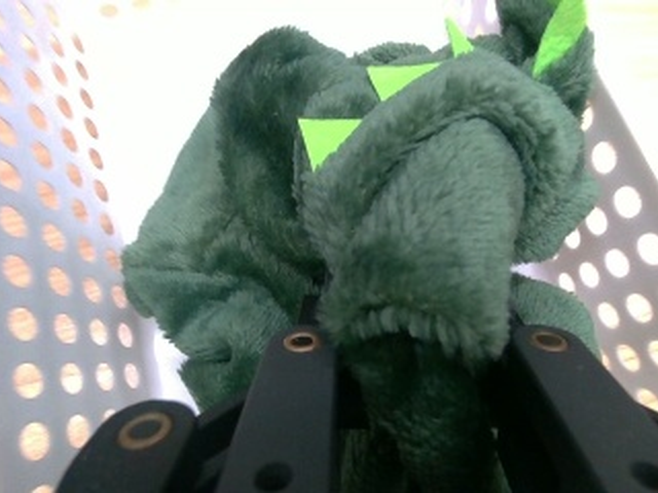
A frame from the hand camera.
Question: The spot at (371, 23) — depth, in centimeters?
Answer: Around 20.8 cm.

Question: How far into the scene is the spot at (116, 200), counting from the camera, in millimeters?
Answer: Approximately 185 mm.

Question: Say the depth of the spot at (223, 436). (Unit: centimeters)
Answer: Looks like 7.1 cm.

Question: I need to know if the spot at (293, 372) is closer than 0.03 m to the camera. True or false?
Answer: false

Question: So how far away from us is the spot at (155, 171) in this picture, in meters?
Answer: The depth is 0.192 m.

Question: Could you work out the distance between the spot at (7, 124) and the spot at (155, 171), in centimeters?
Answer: Approximately 6.2 cm.

